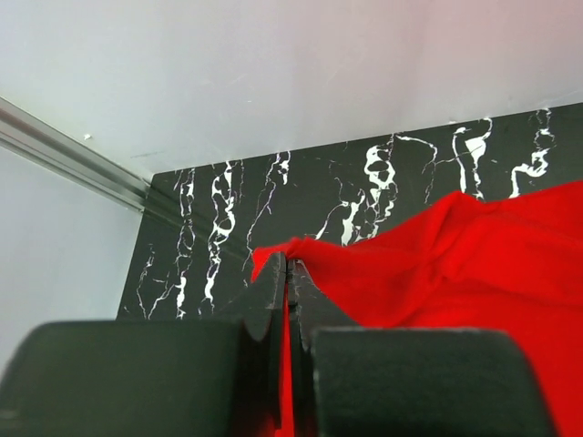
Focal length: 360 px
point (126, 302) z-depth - 0.371 meters
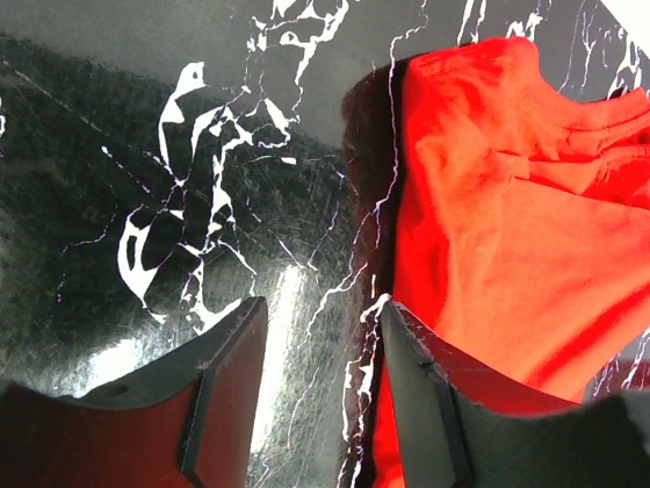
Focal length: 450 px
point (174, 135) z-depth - 0.145 meters
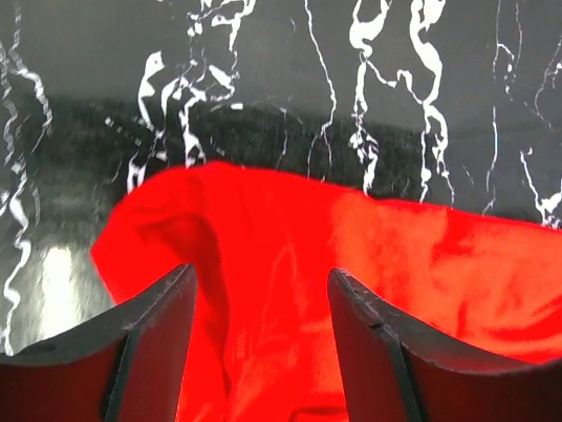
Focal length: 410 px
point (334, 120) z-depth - 0.232 meters
